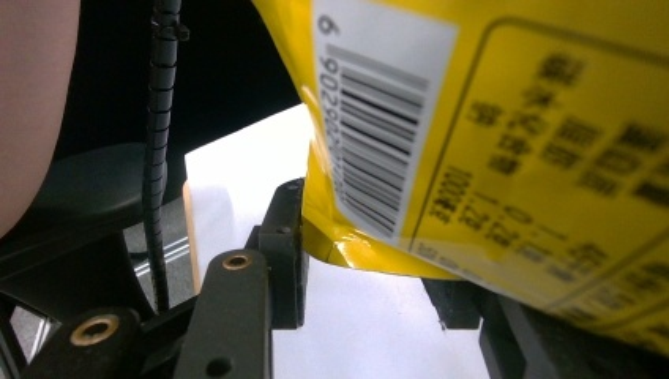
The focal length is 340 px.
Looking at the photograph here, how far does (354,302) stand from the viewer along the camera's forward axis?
0.665 feet

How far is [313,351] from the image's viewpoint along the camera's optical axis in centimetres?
18.9

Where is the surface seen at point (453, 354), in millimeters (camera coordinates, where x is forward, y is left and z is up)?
(170, -60, -82)

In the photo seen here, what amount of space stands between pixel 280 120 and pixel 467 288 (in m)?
0.306

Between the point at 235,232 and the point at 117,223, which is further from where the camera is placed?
the point at 235,232

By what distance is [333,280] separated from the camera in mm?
217

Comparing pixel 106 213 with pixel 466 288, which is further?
pixel 106 213

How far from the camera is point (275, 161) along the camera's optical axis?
31.5cm

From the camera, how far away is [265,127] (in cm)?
35.9

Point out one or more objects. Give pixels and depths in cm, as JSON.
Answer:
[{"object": "barcoded bag", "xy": [472, 119], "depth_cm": 4.2}]

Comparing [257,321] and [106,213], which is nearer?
[257,321]

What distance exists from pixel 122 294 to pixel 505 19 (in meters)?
0.352

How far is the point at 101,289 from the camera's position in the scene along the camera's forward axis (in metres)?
0.283

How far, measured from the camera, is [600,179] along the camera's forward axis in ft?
0.155

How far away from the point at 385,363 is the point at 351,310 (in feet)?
0.116

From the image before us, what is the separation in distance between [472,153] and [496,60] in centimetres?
1.3

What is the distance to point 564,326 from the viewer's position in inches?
2.21

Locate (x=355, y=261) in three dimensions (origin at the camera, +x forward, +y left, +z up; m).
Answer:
(0.080, -0.005, -0.017)
